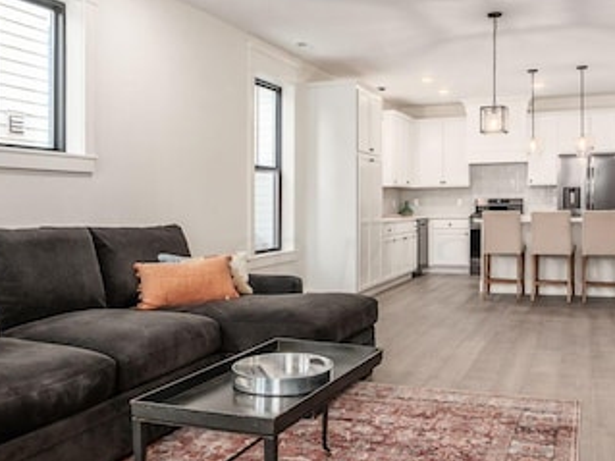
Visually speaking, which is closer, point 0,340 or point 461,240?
point 0,340

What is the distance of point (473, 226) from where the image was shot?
382 inches

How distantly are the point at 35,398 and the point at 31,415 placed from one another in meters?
0.06

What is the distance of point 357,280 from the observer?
705 cm

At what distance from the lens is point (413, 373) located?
4.15 meters

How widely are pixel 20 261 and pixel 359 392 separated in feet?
6.02

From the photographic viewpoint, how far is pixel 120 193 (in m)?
4.55

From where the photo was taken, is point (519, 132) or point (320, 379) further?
point (519, 132)

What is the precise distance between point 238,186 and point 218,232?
49cm

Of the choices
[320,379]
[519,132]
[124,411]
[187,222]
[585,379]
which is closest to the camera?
[320,379]

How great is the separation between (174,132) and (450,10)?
2332mm

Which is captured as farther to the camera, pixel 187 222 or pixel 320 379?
pixel 187 222

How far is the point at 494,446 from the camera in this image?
2836mm

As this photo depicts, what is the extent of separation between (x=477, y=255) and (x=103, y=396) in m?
7.73

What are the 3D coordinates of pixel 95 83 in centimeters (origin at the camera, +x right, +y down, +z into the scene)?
(-129, -89, 432)

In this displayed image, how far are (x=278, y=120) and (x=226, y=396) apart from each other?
498cm

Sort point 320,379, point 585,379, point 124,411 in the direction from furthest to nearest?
point 585,379
point 124,411
point 320,379

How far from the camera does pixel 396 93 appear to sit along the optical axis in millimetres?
9342

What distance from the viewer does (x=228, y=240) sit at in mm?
5742

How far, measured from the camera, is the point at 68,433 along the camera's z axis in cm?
243

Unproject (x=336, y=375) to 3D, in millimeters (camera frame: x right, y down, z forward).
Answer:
(102, 499, 2341)

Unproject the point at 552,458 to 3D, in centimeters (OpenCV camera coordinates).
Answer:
(99, 92, 269)

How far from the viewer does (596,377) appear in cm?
395
